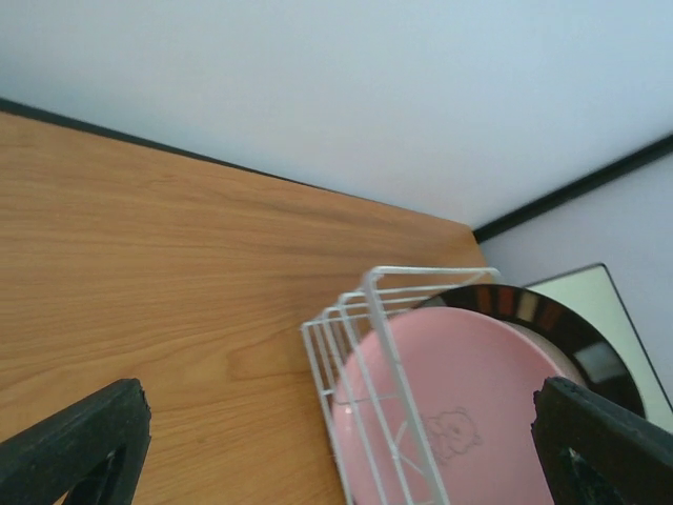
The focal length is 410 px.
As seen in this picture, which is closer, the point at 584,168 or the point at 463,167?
the point at 463,167

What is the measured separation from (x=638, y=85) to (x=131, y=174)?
62.4 centimetres

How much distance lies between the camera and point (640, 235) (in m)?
0.77

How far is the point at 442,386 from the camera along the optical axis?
33.1 centimetres

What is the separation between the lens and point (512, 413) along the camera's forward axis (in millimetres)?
300

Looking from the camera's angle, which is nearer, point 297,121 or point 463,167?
point 297,121

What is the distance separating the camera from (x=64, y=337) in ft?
0.82

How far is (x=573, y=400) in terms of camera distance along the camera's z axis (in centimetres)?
7.9

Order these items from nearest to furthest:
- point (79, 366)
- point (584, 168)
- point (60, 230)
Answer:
point (79, 366)
point (60, 230)
point (584, 168)

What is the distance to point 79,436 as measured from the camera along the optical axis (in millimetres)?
71

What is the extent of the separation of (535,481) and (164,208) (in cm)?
34.9

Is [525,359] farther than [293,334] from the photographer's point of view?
No

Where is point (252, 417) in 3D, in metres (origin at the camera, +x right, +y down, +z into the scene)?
(-0.063, 0.128, 0.321)

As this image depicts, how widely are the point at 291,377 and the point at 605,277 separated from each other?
0.37 meters

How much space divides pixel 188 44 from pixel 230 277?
7.37 inches

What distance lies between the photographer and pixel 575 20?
38.9cm

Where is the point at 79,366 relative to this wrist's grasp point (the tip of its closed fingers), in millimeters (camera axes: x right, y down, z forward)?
(-156, 34, 154)

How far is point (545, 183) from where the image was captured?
0.79 metres

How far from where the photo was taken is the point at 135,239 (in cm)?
31.2

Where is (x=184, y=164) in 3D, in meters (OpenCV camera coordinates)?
(-0.138, -0.083, 0.381)

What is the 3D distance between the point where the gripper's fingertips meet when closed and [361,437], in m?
0.28

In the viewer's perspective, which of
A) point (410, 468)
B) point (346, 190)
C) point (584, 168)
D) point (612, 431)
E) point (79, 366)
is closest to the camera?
point (612, 431)

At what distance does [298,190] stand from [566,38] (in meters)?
0.32

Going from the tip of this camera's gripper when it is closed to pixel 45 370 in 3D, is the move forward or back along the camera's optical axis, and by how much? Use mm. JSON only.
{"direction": "forward", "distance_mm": 140}

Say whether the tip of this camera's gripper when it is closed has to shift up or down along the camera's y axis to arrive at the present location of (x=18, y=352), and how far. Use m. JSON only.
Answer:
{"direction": "down", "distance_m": 0.021}

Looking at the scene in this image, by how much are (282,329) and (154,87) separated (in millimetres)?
233

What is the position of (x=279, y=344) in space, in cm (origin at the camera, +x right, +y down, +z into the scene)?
(-4.9, 8.2, 37.3)
